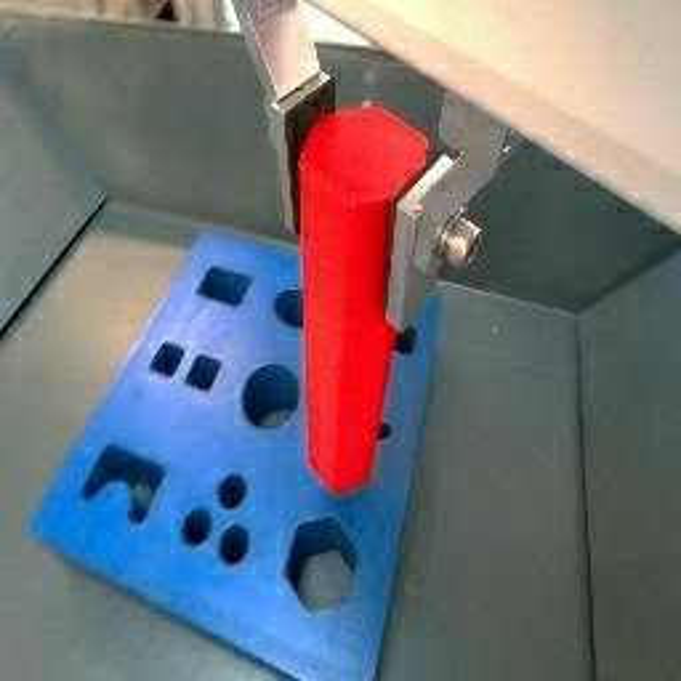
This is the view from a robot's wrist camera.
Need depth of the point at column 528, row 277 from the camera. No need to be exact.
39cm
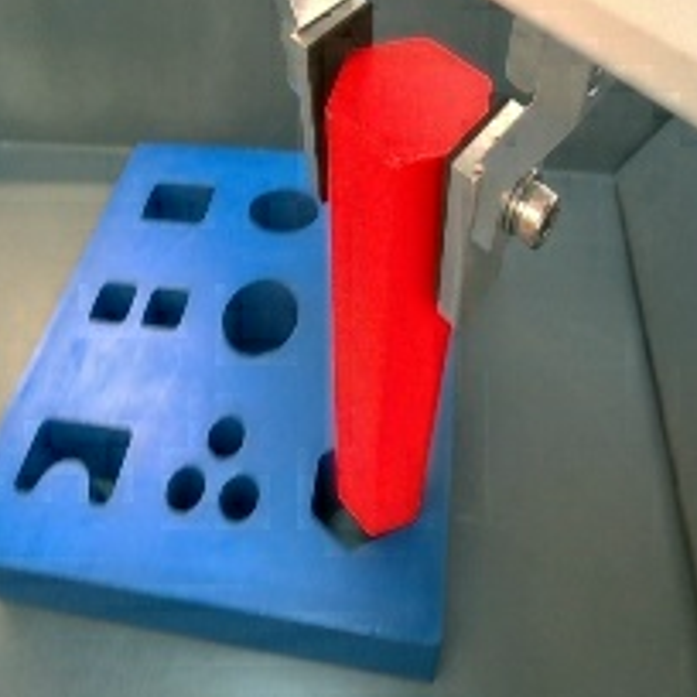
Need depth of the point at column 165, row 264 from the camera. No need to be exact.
32cm
